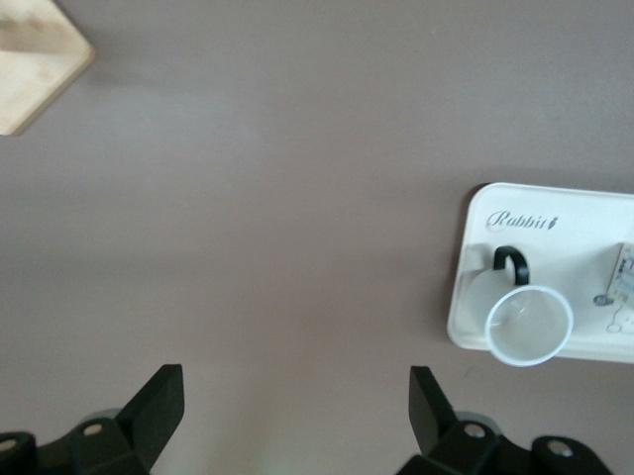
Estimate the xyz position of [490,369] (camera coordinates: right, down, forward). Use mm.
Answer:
(237, 178, 530)

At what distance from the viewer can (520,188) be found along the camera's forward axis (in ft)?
1.539

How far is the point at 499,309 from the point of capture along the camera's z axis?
50.4 centimetres

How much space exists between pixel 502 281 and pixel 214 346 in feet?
1.251

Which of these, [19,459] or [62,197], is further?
[62,197]

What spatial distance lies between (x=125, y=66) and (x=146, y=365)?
39.1cm

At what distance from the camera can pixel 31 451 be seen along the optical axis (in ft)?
0.326

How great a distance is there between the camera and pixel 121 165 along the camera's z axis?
0.474 metres

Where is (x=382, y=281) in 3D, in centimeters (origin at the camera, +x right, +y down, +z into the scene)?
(8.2, 5.2, 50.2)

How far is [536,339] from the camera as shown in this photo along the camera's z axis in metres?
0.460

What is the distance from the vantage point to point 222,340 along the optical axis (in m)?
0.525

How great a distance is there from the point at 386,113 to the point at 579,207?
26.7cm

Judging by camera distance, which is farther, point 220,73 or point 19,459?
point 220,73

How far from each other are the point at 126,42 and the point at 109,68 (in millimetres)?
37

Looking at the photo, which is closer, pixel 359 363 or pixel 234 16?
pixel 234 16

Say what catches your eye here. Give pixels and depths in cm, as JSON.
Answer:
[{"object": "cup", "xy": [527, 325], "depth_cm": 48.8}]

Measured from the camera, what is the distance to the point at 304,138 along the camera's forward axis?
1.516 ft

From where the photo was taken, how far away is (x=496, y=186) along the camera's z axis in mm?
468
